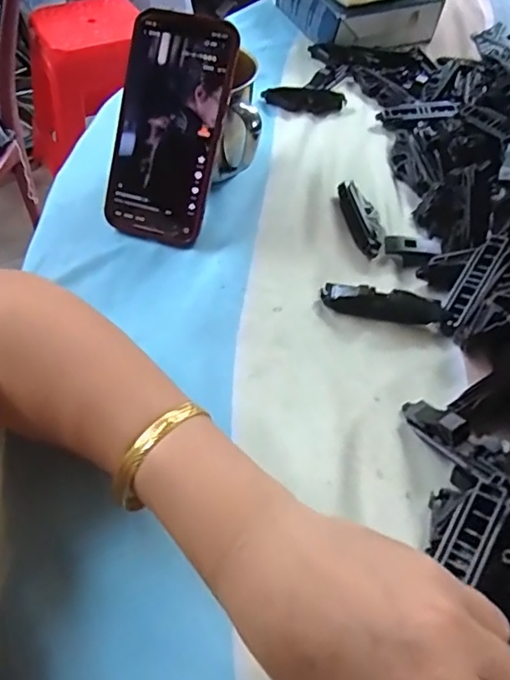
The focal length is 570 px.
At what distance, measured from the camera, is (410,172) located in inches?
19.12

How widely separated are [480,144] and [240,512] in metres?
0.383

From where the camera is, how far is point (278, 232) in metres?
0.438

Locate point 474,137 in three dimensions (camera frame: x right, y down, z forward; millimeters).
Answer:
(182, -170, 477)

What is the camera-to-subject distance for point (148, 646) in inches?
10.71

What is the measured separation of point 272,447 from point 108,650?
125 mm

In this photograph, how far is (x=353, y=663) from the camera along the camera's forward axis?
21.6 cm

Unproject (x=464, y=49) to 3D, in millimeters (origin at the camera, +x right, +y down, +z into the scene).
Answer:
(245, -340, 653)

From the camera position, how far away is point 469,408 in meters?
0.349

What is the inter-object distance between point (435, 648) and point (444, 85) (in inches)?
19.96

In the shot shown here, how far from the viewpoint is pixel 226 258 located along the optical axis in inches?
16.41

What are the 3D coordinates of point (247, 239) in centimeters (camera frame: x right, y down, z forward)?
(-0.6, -7.8, 43.1)

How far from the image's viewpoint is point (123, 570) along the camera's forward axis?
27.6 cm

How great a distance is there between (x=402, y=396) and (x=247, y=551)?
0.559ft

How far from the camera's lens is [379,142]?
0.527 m

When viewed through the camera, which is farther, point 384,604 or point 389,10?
point 389,10

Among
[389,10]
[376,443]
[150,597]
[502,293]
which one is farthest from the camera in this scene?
[389,10]

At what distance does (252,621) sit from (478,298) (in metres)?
0.257

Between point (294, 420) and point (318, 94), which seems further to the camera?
point (318, 94)

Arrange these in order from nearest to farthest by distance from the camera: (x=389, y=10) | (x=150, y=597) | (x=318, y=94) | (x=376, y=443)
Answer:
(x=150, y=597)
(x=376, y=443)
(x=318, y=94)
(x=389, y=10)

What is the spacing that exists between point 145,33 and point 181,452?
11.53 inches

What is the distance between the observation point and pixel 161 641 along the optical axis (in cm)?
27.3

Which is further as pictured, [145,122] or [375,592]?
[145,122]
